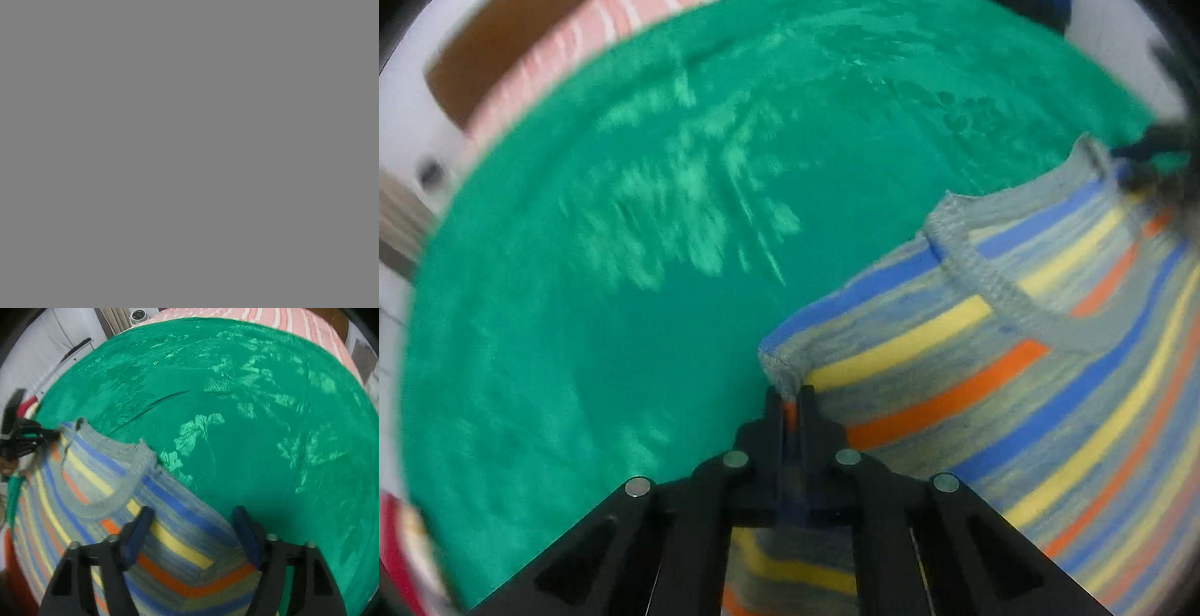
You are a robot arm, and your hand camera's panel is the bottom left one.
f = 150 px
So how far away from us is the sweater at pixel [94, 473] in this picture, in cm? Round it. 12 cm
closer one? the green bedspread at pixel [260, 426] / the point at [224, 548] the point at [224, 548]
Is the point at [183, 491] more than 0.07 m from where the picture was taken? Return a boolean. true
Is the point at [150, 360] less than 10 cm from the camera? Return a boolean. false
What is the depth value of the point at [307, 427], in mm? 108 mm
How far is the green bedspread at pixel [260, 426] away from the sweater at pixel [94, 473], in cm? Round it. 16 cm
